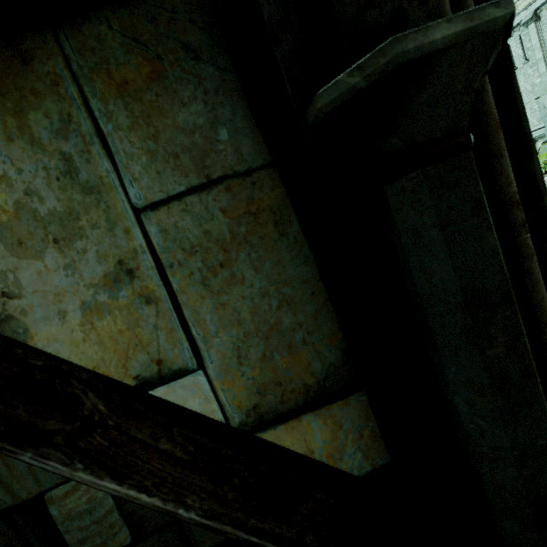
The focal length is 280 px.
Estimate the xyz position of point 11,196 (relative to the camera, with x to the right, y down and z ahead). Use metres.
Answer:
(-0.61, -0.18, 0.65)

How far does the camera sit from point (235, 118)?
693 millimetres

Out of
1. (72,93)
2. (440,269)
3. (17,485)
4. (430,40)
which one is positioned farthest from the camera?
(17,485)

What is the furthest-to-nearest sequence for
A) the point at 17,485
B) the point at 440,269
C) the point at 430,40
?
the point at 17,485 → the point at 440,269 → the point at 430,40

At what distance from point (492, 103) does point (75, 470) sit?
1355 millimetres

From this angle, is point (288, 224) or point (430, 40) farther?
point (288, 224)

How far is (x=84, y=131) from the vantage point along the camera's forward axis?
2.15 feet

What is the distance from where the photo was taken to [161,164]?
68 cm

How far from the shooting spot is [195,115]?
682 mm

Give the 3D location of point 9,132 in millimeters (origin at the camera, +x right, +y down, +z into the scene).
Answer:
(-603, -321, 638)

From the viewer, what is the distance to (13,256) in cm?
66

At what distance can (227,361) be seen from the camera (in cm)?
74

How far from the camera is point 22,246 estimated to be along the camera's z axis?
0.66 m

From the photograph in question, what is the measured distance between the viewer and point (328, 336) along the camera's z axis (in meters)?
0.77

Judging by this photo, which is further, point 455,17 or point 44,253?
point 44,253

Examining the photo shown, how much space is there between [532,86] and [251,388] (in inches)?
1407

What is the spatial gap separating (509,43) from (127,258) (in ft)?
122

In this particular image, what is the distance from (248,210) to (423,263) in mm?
418

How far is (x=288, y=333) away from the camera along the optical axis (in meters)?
0.75

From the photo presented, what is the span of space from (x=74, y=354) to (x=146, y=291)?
235 mm

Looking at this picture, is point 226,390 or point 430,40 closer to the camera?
point 430,40

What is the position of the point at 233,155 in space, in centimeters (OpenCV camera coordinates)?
(-10, -29, 70)

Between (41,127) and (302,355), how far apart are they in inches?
32.9
